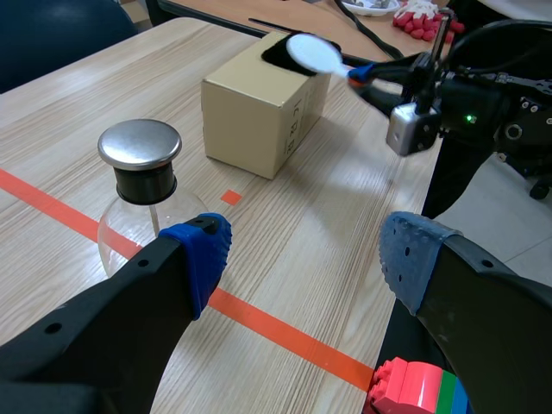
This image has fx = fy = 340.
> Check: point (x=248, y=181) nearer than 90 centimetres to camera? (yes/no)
Yes.
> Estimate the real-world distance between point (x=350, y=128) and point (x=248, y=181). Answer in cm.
19.6
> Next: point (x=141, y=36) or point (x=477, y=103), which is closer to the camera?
point (x=477, y=103)
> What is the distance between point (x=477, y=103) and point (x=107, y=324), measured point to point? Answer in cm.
38.0
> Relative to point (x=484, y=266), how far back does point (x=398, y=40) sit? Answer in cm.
66.1
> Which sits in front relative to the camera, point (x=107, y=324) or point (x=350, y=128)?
point (x=107, y=324)
